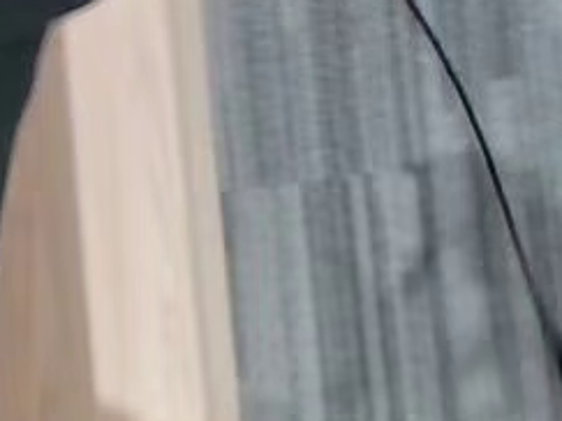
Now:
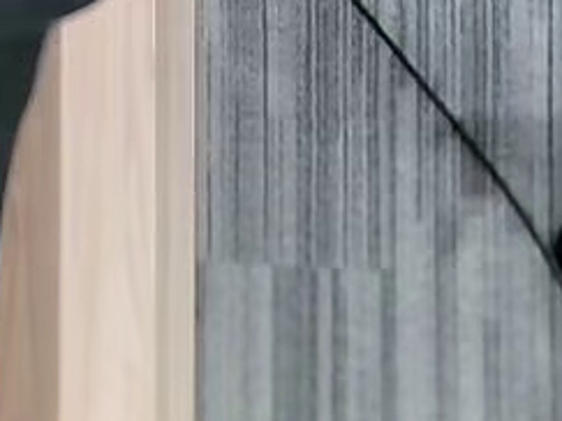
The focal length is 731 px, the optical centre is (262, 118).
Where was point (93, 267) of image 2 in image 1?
[116, 201]
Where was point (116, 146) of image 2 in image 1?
[128, 72]
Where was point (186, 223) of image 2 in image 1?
[206, 149]
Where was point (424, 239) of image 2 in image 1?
[454, 129]
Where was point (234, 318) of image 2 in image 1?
[266, 242]
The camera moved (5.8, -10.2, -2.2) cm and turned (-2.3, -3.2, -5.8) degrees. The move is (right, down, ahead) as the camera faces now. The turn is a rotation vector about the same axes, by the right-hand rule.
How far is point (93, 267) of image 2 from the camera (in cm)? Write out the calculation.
In image 1: (116, 201)
Lens distortion: small
Without the rotation = (116, 201) rotated by (2.3, 3.2, 5.8) degrees = (152, 158)
Parallax in y = 158 - 267 = -109 px
Pixels from centre = 158 - 118 = 40 px
Depth = (focal length · move down - pixels from centre · move ahead) / parallax = (731 · (-10.2) - 40 · (-2.2)) / (-109) = (-7456.2 - (-88)) / (-109) = -7368.2 / (-109) = 67.6 cm
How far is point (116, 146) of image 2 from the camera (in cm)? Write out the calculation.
In image 1: (128, 72)
Lens distortion: small
Without the rotation = (128, 72) rotated by (2.3, 3.2, 5.8) degrees = (176, 32)
Parallax in y = 32 - 146 = -114 px
Pixels from centre = 32 - 118 = -86 px
Depth = (focal length · move down - pixels from centre · move ahead) / parallax = (731 · (-10.2) - (-86) · (-2.2)) / (-114) = (-7456.2 - 189.2) / (-114) = -7645.4 / (-114) = 67.1 cm
